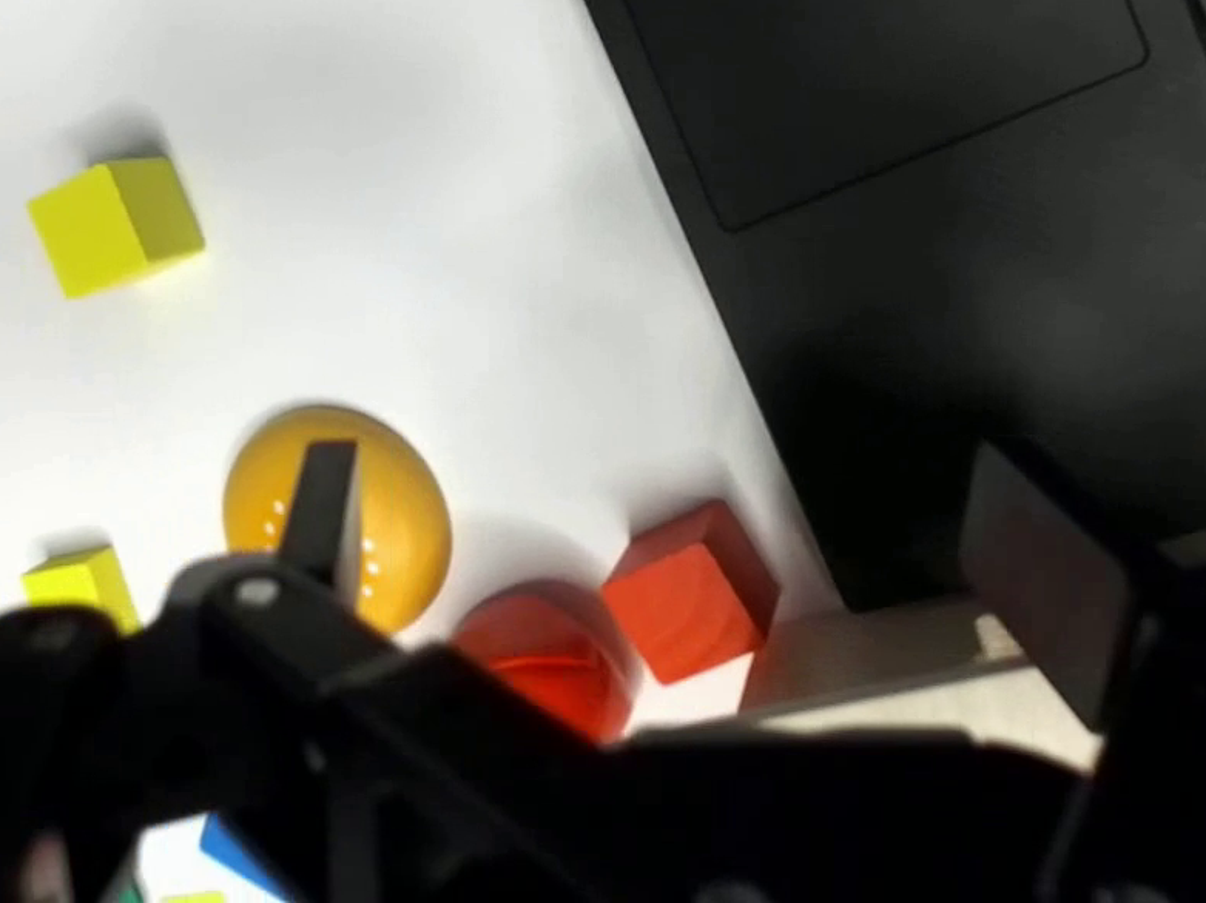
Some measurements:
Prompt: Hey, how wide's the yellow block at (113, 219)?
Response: I'd put it at 3.9 cm.

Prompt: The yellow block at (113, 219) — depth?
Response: Its depth is about 29.2 cm.

